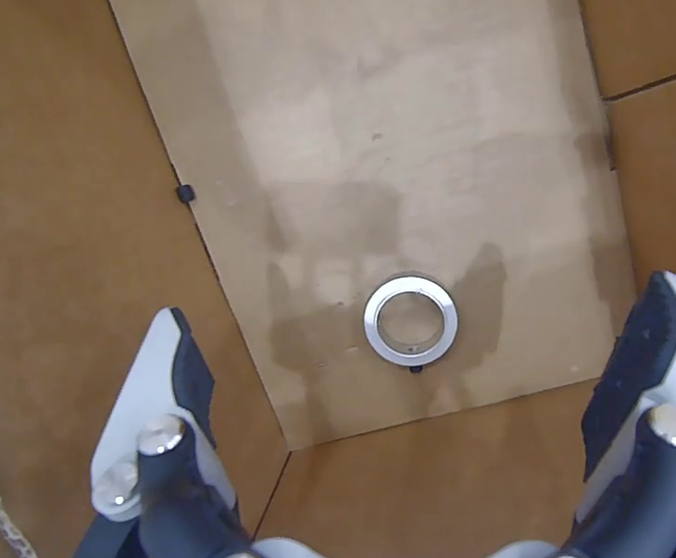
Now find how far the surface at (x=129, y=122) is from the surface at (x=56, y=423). 13.9 centimetres.
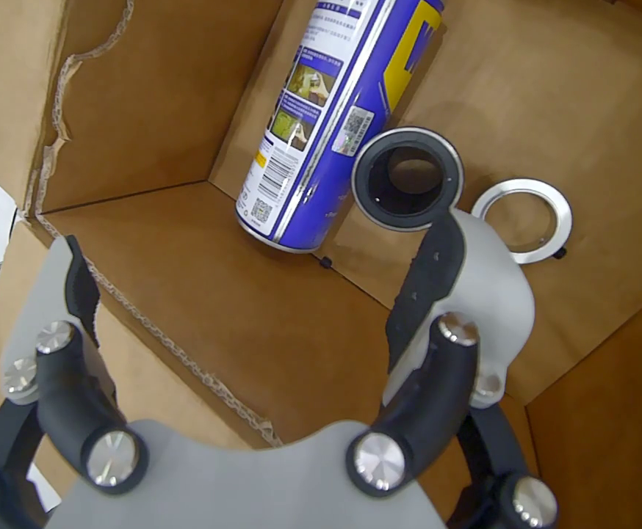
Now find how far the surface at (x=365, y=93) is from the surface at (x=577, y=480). 21.2 centimetres.
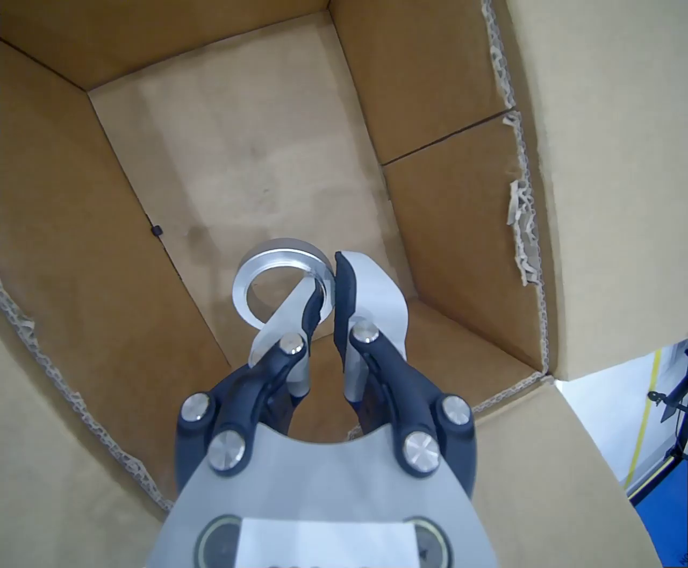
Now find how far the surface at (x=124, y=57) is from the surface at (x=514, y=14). 25.1 centimetres.
